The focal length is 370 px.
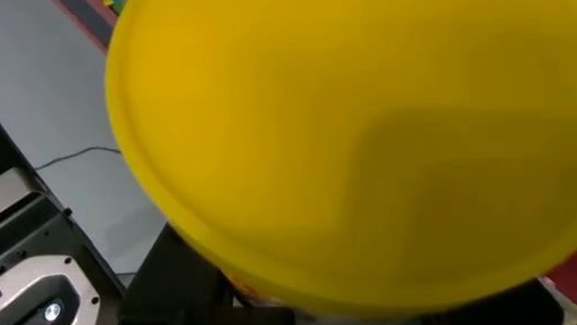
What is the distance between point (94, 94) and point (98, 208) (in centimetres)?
48.0

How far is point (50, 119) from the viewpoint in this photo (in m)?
1.421

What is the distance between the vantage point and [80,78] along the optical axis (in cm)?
150.5

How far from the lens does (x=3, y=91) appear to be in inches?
58.55

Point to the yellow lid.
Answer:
(379, 113)

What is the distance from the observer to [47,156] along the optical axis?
1.354 metres

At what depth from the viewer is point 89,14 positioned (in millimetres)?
1545

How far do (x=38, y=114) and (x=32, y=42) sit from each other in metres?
0.409

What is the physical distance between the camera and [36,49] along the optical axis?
1.587 meters

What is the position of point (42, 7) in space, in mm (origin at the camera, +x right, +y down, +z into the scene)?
(-1153, -727, 1704)

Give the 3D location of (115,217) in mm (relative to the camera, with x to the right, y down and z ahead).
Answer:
(-585, 186, 1262)

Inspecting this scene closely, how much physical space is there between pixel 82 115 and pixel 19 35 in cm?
58.9

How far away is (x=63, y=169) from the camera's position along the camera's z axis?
134.7 centimetres

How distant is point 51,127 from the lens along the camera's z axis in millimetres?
1406

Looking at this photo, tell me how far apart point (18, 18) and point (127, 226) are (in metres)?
1.202
